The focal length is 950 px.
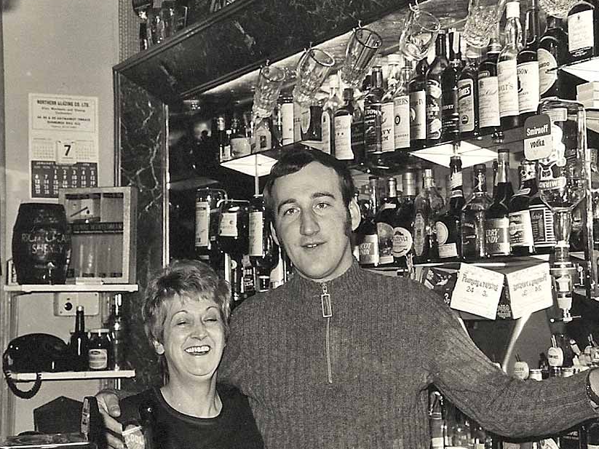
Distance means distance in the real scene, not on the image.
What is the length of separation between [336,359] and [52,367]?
7.41 feet

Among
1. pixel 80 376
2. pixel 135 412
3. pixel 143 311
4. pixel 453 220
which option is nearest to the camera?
pixel 135 412

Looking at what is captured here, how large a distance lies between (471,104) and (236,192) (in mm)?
1766

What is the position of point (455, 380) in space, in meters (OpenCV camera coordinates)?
(0.40, 0.40, 2.41)

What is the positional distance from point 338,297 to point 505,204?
73 cm

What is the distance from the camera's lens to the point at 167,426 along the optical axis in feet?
7.84

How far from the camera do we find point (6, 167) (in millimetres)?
4659

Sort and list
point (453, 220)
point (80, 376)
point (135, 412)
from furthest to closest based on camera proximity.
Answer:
point (80, 376), point (453, 220), point (135, 412)

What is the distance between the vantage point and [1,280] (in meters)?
4.61

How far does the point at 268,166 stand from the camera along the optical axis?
4.22 m

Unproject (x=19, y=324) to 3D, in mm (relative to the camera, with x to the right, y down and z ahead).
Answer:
(-1367, 490, 4642)

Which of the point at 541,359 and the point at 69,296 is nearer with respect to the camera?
the point at 541,359

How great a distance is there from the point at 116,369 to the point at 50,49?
1633mm

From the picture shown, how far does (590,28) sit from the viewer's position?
2.46 meters

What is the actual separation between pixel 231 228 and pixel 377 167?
1003mm

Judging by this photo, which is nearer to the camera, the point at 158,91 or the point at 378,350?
the point at 378,350

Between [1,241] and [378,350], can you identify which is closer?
[378,350]

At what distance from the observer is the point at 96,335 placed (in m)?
4.57

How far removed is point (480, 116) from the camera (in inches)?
109

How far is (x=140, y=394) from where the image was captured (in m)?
2.52

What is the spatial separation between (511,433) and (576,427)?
0.36 m

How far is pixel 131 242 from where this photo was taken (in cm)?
456

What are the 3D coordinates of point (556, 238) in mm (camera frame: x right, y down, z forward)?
(695, 37, 2554)
